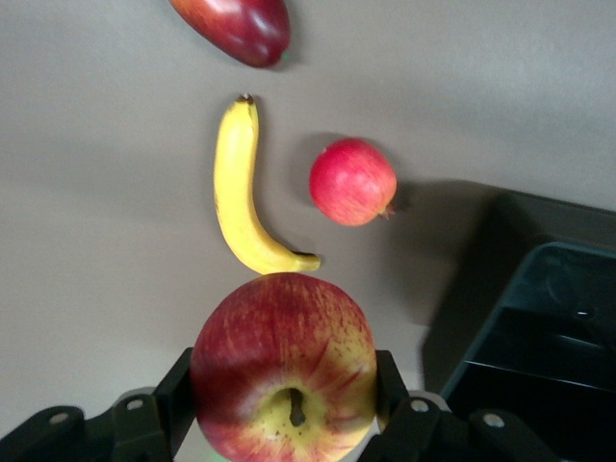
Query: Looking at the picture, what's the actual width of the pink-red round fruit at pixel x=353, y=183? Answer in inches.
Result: About 2.9 inches across.
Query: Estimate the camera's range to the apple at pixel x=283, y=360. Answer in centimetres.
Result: Around 12.5 centimetres.
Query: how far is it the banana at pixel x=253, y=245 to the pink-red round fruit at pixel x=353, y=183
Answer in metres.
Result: It comes to 0.126 metres.
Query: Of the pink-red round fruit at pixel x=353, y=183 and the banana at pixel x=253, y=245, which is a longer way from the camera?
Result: The banana lies farther out.
